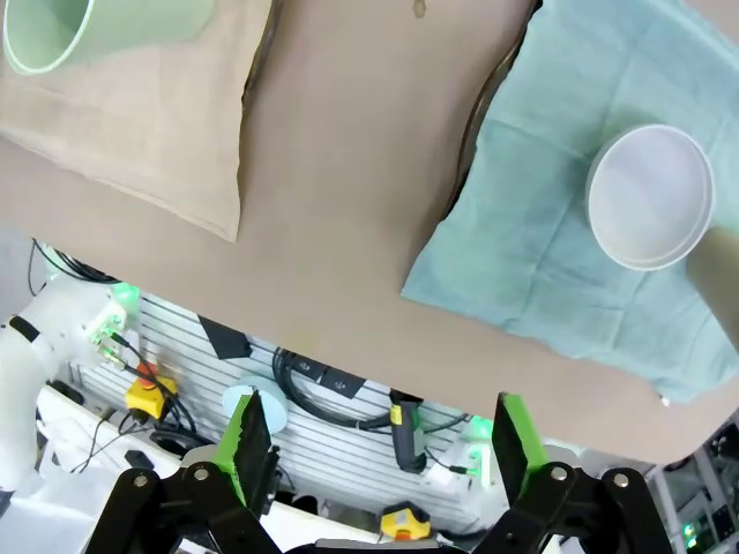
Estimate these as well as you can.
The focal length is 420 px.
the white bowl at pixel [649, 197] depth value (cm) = 28
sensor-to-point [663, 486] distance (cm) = 120
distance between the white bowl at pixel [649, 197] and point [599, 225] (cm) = 6
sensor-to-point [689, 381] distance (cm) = 36
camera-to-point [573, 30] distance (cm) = 24
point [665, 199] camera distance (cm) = 27
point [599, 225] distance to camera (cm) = 28
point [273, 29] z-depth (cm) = 28
